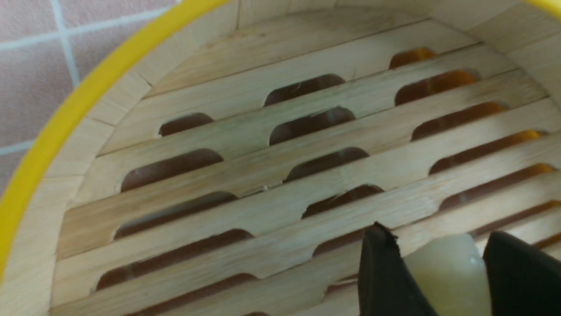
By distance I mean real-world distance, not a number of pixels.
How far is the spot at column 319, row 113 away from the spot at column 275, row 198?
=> Approximately 3.8 cm
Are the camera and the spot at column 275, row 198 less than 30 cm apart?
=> Yep
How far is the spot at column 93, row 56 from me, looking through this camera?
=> Approximately 15.9 cm
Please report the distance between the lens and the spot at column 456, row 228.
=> Approximately 15.6 cm
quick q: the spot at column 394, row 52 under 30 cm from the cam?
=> Yep
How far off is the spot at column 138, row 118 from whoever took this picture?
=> Approximately 14.5 cm
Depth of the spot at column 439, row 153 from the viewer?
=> Approximately 15.8 cm
